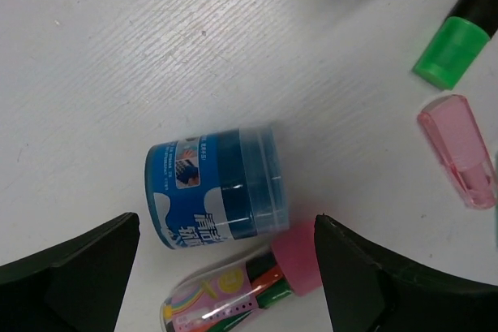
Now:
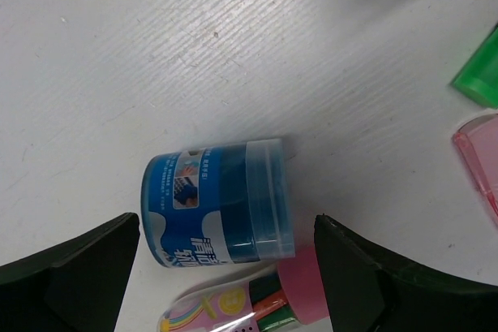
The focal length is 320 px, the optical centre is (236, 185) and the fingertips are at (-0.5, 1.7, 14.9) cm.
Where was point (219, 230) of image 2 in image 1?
[220, 205]
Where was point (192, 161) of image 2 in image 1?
[190, 145]
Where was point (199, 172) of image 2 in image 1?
[198, 154]
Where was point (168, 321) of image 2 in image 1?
[170, 306]
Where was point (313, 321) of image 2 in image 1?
[308, 292]
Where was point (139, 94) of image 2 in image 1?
[133, 91]
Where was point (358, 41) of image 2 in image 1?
[331, 36]
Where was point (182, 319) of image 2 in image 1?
[185, 302]
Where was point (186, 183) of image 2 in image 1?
[186, 164]
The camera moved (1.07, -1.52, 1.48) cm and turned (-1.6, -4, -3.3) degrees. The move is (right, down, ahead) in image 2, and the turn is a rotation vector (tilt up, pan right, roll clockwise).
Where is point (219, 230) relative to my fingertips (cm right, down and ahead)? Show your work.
Match in image 1: (220, 205)
Lens distortion: small
Corrected for the turn = (220, 205) rotated by (1.6, 4, 3.3) degrees = (241, 196)
Shift in y = 196 - 230 = -34 px
Pixels from centre = 196 - 185 = 11 px
Depth = (focal length * move down - pixels from centre * move ahead) / shift = (320 * (-1.52) - 11 * 1.48) / (-34) = (-486.4 - 16.28) / (-34) = -502.68 / (-34) = 14.8 cm
Right of the camera = (x - centre x) * depth / focal length = (219 - 236) * 14.8 / 320 = -0.8 cm
Down from the camera = (y - centre y) * depth / focal length = (230 - 185) * 14.8 / 320 = 2.1 cm
Offset = (right, down, depth) - fingertips = (-0.8, 2.1, 14.8) - (-0.5, 1.7, 14.9) = (-0.3, 0.4, -0.1) cm
Would the fingertips close on that exact spot? yes
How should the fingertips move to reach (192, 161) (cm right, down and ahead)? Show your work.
Match in image 1: (190, 145)
Lens distortion: small
Corrected for the turn = (190, 145) rotated by (1.6, 4, 3.3) degrees = (215, 134)
Shift in y = 134 - 161 = -27 px
Pixels from centre = 134 - 185 = -51 px
Depth = (focal length * move down - pixels from centre * move ahead) / shift = (320 * (-1.52) - (-51) * 1.48) / (-27) = (-486.4 - (-75.48)) / (-27) = -410.92 / (-27) = 15.2 cm
Right of the camera = (x - centre x) * depth / focal length = (192 - 236) * 15.2 / 320 = -2.1 cm
Down from the camera = (y - centre y) * depth / focal length = (161 - 185) * 15.2 / 320 = -1.1 cm
Offset = (right, down, depth) - fingertips = (-2.1, -1.1, 15.2) - (-0.5, 1.7, 14.9) = (-1.6, -2.8, 0.3) cm
Would the fingertips close on that exact spot? no
